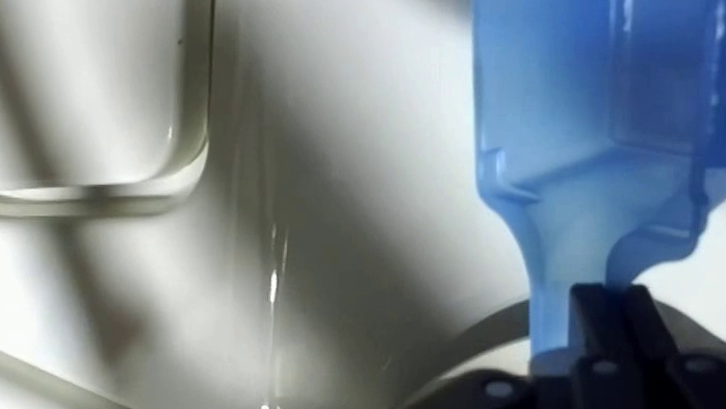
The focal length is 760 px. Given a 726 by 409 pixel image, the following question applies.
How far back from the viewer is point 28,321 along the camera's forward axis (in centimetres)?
30.5

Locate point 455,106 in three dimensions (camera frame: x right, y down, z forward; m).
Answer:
(0.027, -0.029, 0.224)

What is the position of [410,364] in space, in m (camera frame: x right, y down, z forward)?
(0.015, 0.052, 0.245)

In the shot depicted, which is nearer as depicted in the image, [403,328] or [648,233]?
[648,233]

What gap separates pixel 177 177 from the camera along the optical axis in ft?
0.842

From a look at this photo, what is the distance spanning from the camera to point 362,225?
23.7 centimetres

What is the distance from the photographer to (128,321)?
0.279 meters

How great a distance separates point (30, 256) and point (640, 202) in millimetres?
228

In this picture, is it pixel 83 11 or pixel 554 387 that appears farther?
pixel 83 11

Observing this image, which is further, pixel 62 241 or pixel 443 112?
pixel 62 241

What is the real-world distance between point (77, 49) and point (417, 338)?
0.466ft

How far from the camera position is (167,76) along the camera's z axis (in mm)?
247

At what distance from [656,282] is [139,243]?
17.2 centimetres

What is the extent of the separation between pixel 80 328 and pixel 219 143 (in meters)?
0.097

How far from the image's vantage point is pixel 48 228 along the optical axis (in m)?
0.289

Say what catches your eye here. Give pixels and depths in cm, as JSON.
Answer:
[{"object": "light blue scoop", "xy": [577, 61], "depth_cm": 15.8}]

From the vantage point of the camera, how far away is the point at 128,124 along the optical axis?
259 mm

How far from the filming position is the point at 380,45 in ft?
0.729
